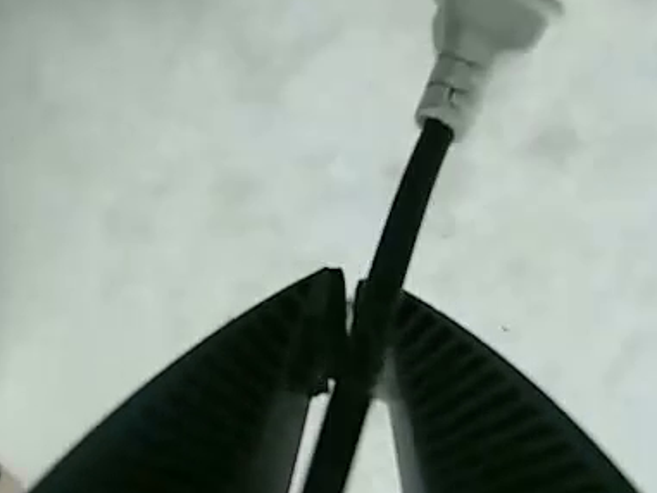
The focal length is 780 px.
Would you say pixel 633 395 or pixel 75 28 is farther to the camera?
pixel 633 395

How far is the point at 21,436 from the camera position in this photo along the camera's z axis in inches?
9.79

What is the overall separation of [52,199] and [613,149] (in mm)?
136

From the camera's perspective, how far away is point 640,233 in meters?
0.179

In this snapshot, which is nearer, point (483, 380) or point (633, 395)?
point (483, 380)

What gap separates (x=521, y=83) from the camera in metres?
0.165

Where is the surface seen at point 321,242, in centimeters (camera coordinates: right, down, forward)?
(-0.2, -0.1, 19.4)

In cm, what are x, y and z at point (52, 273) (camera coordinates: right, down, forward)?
(-7.2, 0.7, 21.3)

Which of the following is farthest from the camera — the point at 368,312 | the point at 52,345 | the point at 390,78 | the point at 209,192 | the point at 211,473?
the point at 52,345

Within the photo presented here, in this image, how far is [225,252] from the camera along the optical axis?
20.1 cm

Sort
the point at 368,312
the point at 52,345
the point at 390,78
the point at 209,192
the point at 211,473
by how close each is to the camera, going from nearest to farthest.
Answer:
the point at 211,473 → the point at 368,312 → the point at 390,78 → the point at 209,192 → the point at 52,345

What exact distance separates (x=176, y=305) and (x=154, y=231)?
0.023 metres

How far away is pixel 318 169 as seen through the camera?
184mm

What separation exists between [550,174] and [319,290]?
0.074m

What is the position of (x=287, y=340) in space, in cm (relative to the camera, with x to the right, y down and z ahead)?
(-0.6, 1.4, 11.5)

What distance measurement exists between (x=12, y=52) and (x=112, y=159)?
3.2 centimetres

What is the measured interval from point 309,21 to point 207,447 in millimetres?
101

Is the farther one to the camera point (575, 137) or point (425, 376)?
point (575, 137)

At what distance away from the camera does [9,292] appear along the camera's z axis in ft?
0.717

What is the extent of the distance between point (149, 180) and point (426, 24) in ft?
0.256

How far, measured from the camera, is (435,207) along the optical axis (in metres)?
0.184

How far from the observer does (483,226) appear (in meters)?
0.185

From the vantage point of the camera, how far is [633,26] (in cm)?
15.5
